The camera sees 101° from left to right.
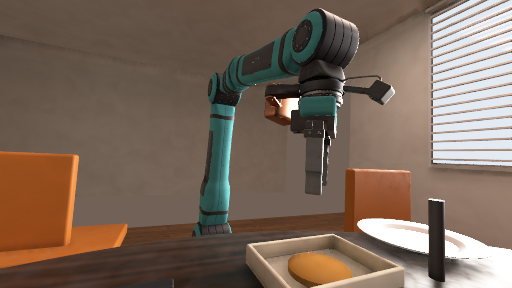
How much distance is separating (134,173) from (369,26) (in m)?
5.230

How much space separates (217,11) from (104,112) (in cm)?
331.9

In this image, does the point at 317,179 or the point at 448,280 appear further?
the point at 448,280

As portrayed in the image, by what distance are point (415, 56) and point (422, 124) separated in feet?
3.029

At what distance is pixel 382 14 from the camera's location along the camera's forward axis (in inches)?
113.59

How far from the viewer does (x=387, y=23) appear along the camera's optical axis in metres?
3.064

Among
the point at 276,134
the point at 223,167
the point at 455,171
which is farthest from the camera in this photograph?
the point at 276,134

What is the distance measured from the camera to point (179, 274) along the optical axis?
32.9 centimetres

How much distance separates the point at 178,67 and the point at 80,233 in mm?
4519

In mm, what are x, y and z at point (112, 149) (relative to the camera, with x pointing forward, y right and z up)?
(4558, -3083, -118)

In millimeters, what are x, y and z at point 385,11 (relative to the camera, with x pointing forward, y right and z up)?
(2825, 1725, 1765)

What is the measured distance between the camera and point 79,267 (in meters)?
0.335

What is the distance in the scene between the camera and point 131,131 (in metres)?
4.711

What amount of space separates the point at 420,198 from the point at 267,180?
3.784 meters

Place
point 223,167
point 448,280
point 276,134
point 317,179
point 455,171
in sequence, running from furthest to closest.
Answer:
1. point 276,134
2. point 455,171
3. point 223,167
4. point 448,280
5. point 317,179

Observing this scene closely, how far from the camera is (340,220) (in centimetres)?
353.4

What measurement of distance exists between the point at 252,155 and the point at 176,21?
3566 mm

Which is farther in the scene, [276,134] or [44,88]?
[276,134]

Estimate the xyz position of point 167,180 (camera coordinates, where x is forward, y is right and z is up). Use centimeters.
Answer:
(496.3, -207.0, -85.4)

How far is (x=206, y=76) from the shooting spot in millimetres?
5418

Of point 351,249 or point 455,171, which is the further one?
point 455,171

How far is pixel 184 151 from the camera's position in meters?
5.137

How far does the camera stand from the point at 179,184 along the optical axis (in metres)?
5.064
